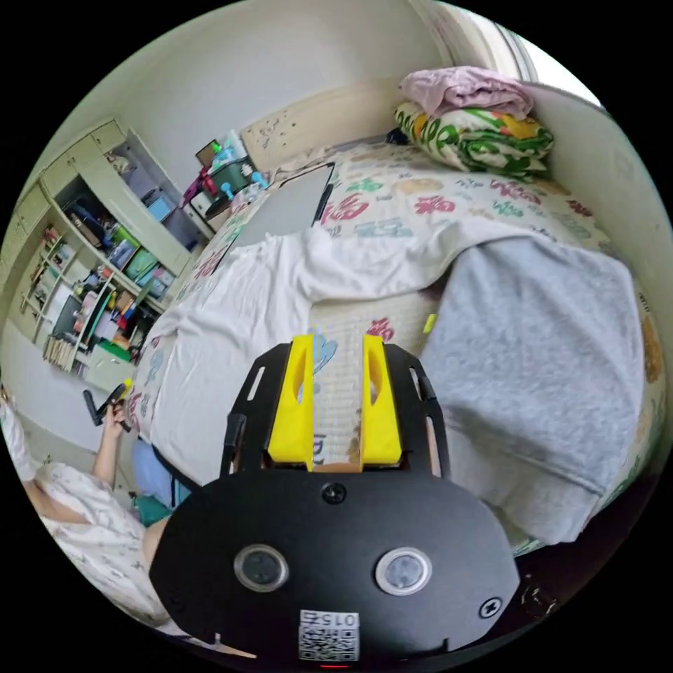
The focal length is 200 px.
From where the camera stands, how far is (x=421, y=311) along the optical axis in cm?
40.5

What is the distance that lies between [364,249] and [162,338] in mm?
1141

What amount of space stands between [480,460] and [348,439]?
0.754ft

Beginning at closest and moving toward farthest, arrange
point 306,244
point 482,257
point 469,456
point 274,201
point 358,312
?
point 469,456
point 482,257
point 358,312
point 306,244
point 274,201

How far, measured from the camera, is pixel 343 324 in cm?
47.0

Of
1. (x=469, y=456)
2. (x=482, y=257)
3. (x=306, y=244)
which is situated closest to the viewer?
(x=469, y=456)

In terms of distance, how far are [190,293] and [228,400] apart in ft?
2.876

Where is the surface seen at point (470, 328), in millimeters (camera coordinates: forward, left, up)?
(270, -217, 22)

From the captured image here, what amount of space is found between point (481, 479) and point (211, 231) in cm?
344.1

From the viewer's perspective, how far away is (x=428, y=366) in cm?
27.1

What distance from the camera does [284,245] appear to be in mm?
659

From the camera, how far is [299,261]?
61.3 centimetres

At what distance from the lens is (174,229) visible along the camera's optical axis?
2.510 meters

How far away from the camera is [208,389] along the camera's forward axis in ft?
1.629

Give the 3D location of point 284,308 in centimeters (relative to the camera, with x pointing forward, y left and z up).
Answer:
(51.4, 13.1, 9.0)

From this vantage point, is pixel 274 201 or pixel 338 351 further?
pixel 274 201

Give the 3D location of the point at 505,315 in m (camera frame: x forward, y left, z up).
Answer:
(0.247, -0.281, 0.044)

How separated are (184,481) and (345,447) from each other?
0.567 meters

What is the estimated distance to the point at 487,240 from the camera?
301mm

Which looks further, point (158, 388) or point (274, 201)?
point (274, 201)

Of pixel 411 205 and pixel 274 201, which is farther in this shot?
pixel 274 201

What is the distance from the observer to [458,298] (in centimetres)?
30.1

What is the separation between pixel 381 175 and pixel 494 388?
3.830ft
